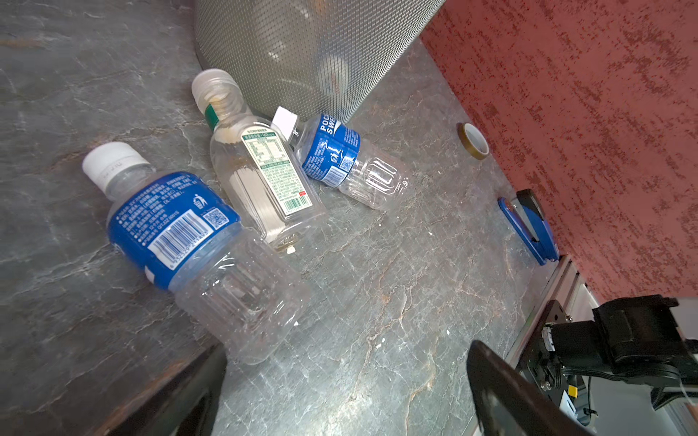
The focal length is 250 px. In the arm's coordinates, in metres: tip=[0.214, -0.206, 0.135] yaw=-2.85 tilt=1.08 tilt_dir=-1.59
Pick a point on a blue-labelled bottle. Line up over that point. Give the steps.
Blue-labelled bottle: at (173, 226)
Going straight down, the gripper lands at: (261, 366)
Offset right in the picture ≈ -0.077 m
Offset up in the picture ≈ 0.065 m
Picture right, in the arm's axes = (cos(yaw), sin(yaw)) = (cos(-2.85), sin(-2.85)) = (-0.958, -0.287)
Picture up, in the arm's axes = (-sin(yaw), cos(yaw)) = (0.287, -0.958)
Move = offset right × picture right + offset up × picture up = -0.077 × (-0.958, -0.287) + 0.065 × (0.287, -0.958) = (0.092, -0.040) m
Target = tip + move = (0.214, -0.206) + (0.092, -0.040) = (0.306, -0.246) m
Distance to move = √(0.092² + (-0.040)²) = 0.100 m
Already lined up (within 0.02 m)? 0.100 ≥ 0.02, so no
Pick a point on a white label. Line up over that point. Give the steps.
White label: at (260, 138)
Going straight down, the gripper lands at: (261, 366)
Offset right in the picture ≈ -0.040 m
Offset up in the picture ≈ 0.151 m
Picture right, in the arm's axes = (cos(yaw), sin(yaw)) = (cos(-2.85), sin(-2.85)) = (-0.958, -0.287)
Picture up, in the arm's axes = (-sin(yaw), cos(yaw)) = (0.287, -0.958)
Move = offset right × picture right + offset up × picture up = -0.040 × (-0.958, -0.287) + 0.151 × (0.287, -0.958) = (0.082, -0.133) m
Target = tip + move = (0.214, -0.206) + (0.082, -0.133) = (0.296, -0.339) m
Distance to move = √(0.082² + (-0.133)²) = 0.156 m
Already lined up (within 0.02 m)? 0.156 ≥ 0.02, so no
